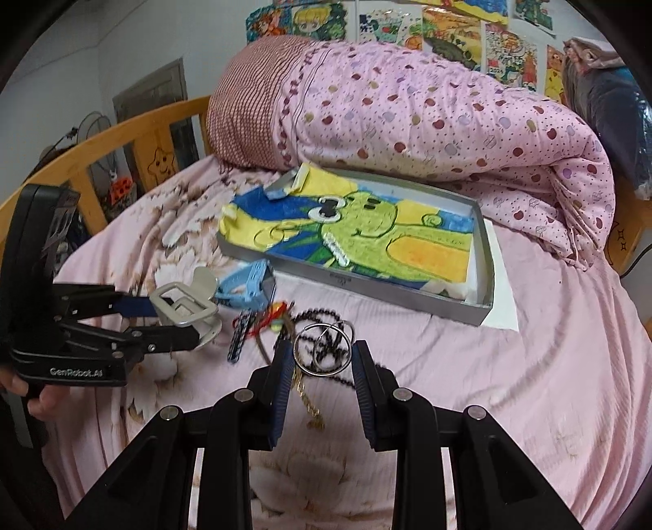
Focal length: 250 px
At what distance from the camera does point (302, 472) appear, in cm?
approx. 14.8 cm
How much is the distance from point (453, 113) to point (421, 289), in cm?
approx. 29.1 cm
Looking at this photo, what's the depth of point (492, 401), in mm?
approx. 169 mm
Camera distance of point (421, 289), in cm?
approx. 22.5 cm
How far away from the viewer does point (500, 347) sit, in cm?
approx. 20.7 cm
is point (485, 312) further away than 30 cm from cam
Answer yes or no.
no
